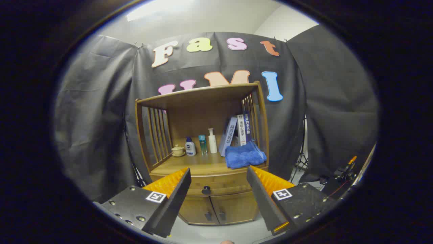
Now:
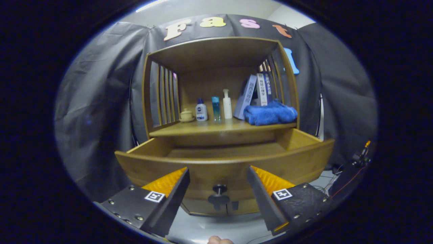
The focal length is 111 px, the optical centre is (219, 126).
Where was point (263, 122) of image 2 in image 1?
[236, 167]
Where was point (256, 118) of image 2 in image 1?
[231, 164]
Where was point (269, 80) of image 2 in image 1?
[248, 120]
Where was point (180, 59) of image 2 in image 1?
[167, 103]
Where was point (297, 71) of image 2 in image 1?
[281, 97]
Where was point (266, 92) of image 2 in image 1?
[245, 132]
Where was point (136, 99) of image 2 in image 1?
[131, 132]
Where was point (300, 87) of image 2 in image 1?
[281, 114]
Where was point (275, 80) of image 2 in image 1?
[253, 119]
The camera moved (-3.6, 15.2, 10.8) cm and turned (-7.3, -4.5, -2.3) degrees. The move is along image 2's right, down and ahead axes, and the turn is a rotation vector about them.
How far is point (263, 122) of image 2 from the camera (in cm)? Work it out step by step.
In image 1: (236, 167)
Lens distortion: too large to triangulate
Depth ≈ 32.1 cm
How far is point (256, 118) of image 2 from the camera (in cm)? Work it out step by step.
In image 1: (231, 164)
Lens distortion: too large to triangulate
Depth ≈ 32.5 cm
